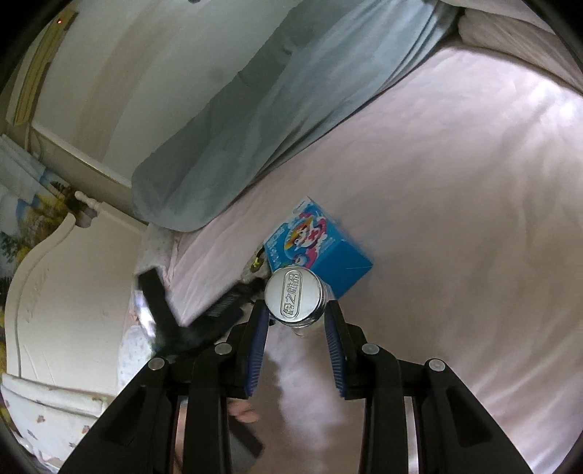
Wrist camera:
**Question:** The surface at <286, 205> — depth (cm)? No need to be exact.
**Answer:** The surface at <286, 205> sits about 39 cm away.

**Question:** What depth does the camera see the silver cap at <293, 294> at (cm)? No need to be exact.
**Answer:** 11 cm or so.

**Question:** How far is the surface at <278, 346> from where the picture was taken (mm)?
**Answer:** It's roughly 270 mm from the lens.

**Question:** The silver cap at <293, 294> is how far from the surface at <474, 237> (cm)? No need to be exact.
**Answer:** About 17 cm, straight-line.

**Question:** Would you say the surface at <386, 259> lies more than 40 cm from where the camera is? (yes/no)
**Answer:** no

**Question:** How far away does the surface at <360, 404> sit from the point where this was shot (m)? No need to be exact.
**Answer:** The depth is 0.17 m.

